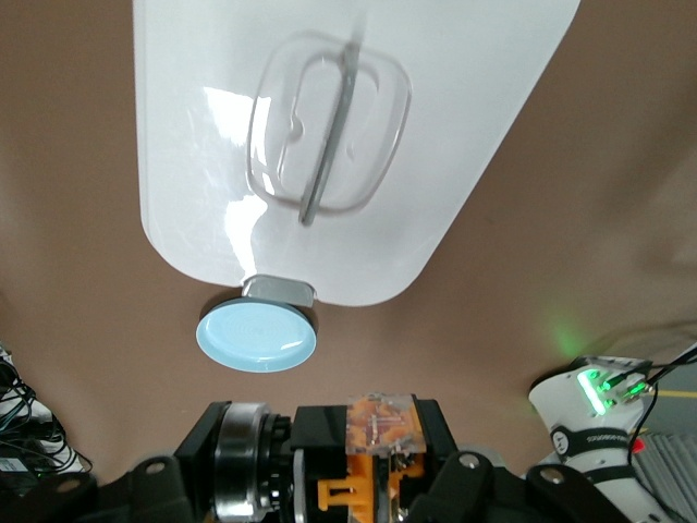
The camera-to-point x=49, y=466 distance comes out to 97.0 centimeters.
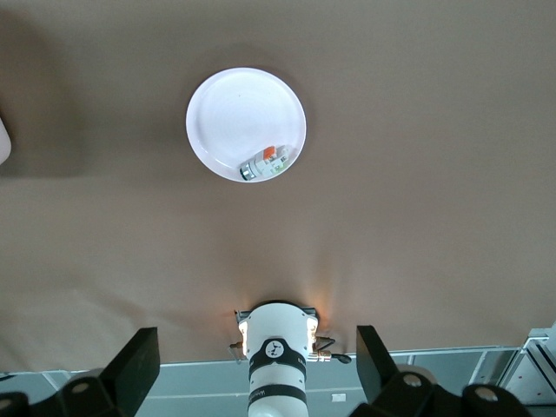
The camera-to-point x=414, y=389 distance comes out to 9.9 centimeters.
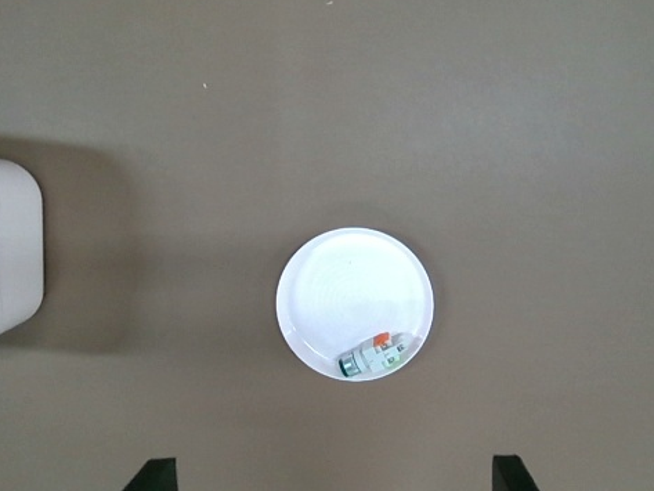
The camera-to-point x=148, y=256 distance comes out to 66.3 centimeters.
